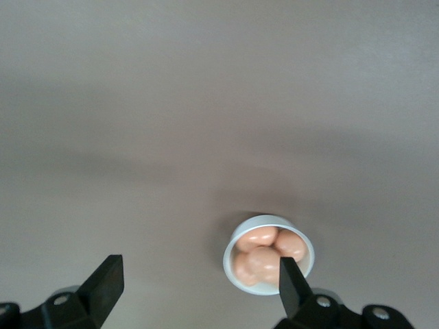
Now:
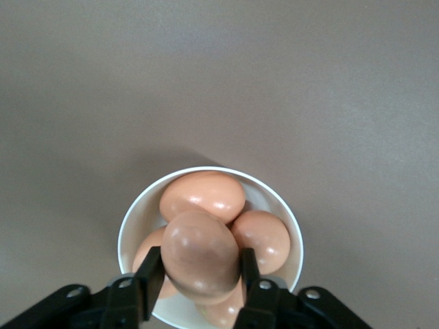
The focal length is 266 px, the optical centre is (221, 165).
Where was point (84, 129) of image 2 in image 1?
[185, 218]
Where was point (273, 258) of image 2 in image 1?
[298, 253]
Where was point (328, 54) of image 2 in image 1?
[294, 145]
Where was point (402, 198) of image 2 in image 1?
[359, 196]
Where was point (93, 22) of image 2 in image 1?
[173, 171]
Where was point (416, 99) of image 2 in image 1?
[348, 149]
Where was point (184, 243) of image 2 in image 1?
[258, 264]
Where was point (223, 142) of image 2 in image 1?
[255, 202]
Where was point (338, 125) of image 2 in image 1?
[312, 174]
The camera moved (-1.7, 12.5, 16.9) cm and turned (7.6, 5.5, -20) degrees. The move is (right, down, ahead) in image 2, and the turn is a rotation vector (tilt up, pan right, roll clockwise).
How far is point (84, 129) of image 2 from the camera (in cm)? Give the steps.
Match in image 1: (185, 218)
Lens distortion: small
Without the rotation = (185, 218) rotated by (-7.6, -5.5, 20) degrees = (134, 236)
Disparity in y = 236 - 129 = 107 px
Pixels from centre = 236 - 165 = 71 px
Depth = (focal length × move down - pixels from centre × move ahead) / disparity = (266 × 12.5 - 71 × 16.9) / 107 = (3325 - 1199.9) / 107 = 2125.1 / 107 = 19.9 cm
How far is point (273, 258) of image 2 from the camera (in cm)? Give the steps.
Match in image 1: (298, 253)
Lens distortion: small
Without the rotation = (298, 253) rotated by (-7.6, -5.5, 20) degrees = (233, 310)
Disparity in y = 310 - 258 = 52 px
Pixels from centre = 310 - 165 = 145 px
Depth = (focal length × move down - pixels from centre × move ahead) / disparity = (266 × 12.5 - 145 × 16.9) / 52 = (3325 - 2450.5) / 52 = 874.5 / 52 = 16.8 cm
